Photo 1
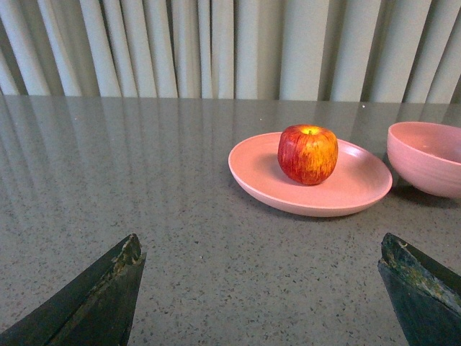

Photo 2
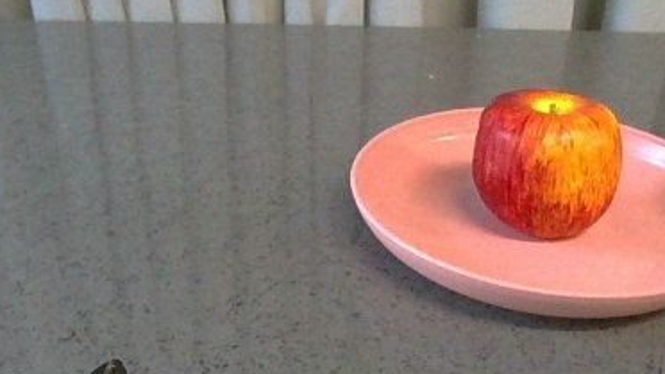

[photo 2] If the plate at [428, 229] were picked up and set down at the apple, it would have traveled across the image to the right.
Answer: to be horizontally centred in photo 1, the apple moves left.
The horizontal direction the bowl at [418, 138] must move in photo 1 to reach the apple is left.
